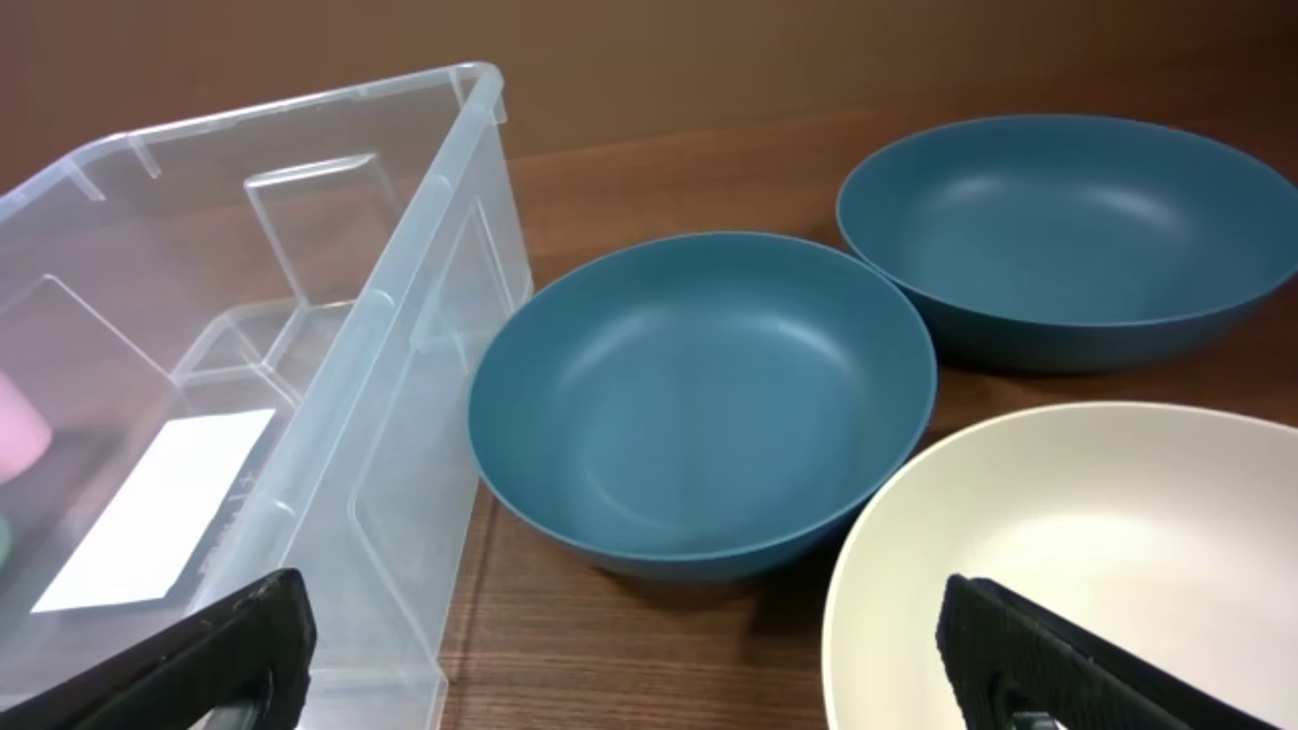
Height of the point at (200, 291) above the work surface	3.0 cm
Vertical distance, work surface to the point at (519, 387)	3.2 cm
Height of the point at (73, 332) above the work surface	6.1 cm
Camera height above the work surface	23.8 cm
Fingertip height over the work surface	15.1 cm
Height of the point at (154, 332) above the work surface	3.1 cm
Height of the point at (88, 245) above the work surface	9.0 cm
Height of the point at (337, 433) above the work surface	12.0 cm
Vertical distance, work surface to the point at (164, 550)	0.0 cm
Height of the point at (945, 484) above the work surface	3.8 cm
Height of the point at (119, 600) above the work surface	0.0 cm
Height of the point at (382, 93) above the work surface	13.0 cm
